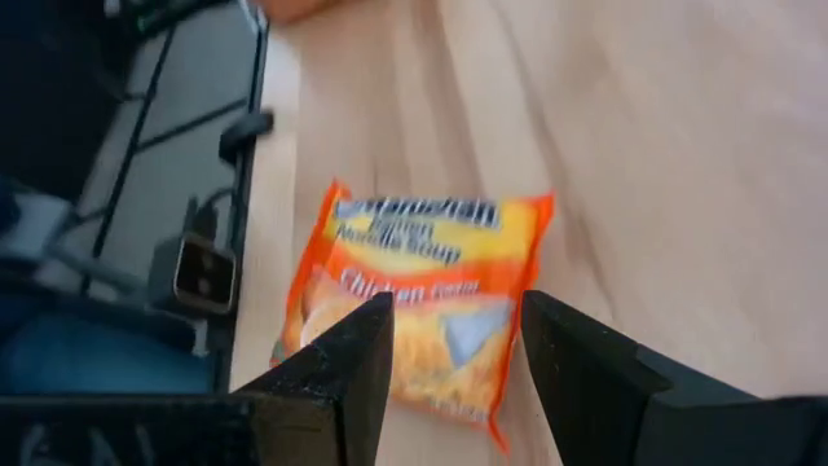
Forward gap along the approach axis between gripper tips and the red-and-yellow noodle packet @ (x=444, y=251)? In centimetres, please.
Approx. 10 centimetres.

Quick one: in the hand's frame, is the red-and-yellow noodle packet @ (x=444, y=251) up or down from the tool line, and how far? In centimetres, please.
3 centimetres down.

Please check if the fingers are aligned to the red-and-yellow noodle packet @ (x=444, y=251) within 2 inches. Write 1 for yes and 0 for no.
1

